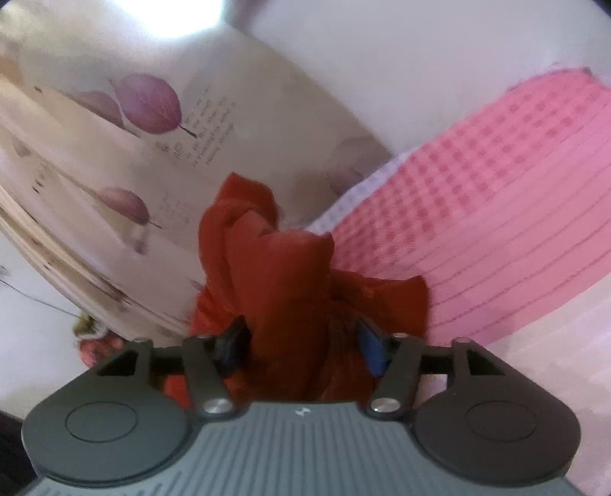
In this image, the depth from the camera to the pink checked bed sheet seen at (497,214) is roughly 0.194 m.
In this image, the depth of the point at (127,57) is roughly 0.290 m.
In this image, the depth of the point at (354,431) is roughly 0.049 m.
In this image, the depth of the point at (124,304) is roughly 0.854 m.
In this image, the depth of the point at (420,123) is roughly 0.360 m.
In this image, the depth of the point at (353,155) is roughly 0.415 m.
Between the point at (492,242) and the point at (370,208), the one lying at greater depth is the point at (370,208).
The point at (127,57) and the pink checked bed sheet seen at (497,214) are 0.524 m apart.
